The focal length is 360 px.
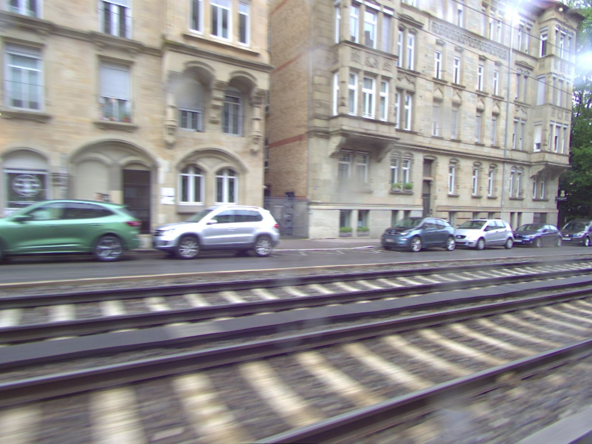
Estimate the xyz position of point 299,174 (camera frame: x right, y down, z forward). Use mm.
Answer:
(169, -2513, 20060)

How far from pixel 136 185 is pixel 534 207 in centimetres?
3096

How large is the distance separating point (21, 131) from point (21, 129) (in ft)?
0.17

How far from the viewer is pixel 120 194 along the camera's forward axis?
1460cm

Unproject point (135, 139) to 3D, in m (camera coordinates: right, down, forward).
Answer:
(-6.40, -3.17, 14.28)

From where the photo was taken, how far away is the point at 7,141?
12106 millimetres

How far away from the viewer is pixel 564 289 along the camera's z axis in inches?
297

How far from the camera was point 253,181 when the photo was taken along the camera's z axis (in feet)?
56.7

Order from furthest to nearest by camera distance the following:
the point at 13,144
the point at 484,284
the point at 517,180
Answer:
the point at 517,180 → the point at 13,144 → the point at 484,284

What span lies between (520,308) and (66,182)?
14.6 meters

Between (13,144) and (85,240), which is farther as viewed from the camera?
(13,144)

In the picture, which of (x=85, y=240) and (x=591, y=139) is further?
(x=591, y=139)

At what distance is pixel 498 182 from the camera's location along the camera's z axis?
93.4ft

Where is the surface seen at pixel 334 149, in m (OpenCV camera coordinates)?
(2.02, -3.66, 19.21)

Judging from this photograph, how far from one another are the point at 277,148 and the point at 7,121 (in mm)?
13252

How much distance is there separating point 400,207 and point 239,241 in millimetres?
13485

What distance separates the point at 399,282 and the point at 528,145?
28124 mm

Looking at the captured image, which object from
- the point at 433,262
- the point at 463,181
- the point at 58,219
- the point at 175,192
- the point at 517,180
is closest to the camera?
the point at 58,219

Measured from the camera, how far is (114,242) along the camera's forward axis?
9863 mm

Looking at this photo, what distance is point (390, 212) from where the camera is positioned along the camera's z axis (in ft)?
75.1

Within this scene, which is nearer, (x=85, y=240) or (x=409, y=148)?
(x=85, y=240)

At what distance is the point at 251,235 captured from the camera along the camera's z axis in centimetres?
1222

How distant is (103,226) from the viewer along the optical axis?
9706mm
